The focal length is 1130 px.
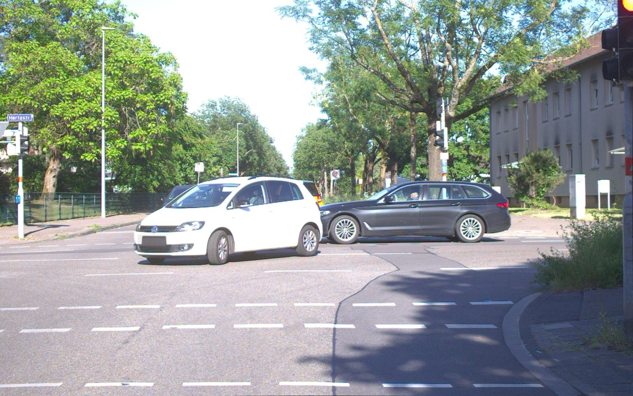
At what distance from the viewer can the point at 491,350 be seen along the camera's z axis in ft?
33.1

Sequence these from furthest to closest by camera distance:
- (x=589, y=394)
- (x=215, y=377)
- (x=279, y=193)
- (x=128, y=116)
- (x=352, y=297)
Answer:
(x=128, y=116)
(x=279, y=193)
(x=352, y=297)
(x=215, y=377)
(x=589, y=394)

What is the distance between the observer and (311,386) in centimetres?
824

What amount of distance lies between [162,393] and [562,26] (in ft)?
116

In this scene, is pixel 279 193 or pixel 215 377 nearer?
pixel 215 377

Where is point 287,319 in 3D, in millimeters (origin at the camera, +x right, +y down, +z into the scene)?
(-283, 1320, 12005)

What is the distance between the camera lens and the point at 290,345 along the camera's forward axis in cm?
1024

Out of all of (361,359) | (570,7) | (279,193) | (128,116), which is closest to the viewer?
(361,359)

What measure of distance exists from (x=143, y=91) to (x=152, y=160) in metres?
11.6

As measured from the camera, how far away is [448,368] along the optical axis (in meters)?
9.07

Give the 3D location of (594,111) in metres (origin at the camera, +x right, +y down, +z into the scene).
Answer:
(13.45, -3.91, 54.18)

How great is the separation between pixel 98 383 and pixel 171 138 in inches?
1872

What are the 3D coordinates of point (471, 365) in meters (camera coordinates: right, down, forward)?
(1.29, 1.39, 9.26)

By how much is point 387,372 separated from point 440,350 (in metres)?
1.13

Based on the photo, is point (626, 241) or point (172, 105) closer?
point (626, 241)

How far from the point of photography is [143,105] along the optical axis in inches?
2142

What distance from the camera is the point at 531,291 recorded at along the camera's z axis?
14.7m

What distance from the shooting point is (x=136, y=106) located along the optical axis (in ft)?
175

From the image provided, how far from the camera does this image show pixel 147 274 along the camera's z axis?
18477 mm

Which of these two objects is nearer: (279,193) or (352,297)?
(352,297)

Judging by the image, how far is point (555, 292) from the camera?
14389 millimetres

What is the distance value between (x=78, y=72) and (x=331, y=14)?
1841cm

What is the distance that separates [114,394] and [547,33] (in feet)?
115
